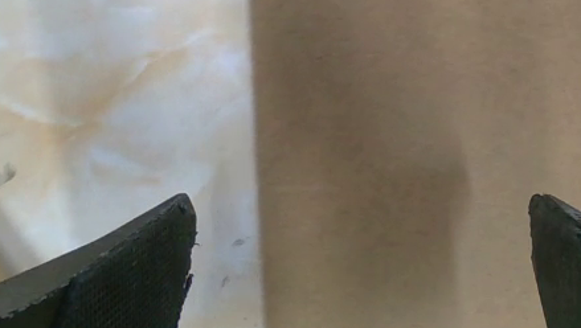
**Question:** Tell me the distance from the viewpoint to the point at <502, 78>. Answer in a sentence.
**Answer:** The camera depth at the point at <502, 78> is 17.0 cm.

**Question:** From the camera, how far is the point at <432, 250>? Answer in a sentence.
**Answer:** The depth of the point at <432, 250> is 17.3 cm.

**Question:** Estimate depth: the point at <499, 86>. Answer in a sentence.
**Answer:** The point at <499, 86> sits 17.0 cm from the camera.

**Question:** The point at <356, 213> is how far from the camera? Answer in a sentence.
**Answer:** The point at <356, 213> appears at a camera distance of 17.1 cm.

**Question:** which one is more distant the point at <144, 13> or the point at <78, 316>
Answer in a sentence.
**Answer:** Measured from the camera, the farther of the point at <144, 13> and the point at <78, 316> is the point at <144, 13>.

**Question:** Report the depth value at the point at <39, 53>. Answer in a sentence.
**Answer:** In this image, the depth of the point at <39, 53> is roughly 16.2 cm.

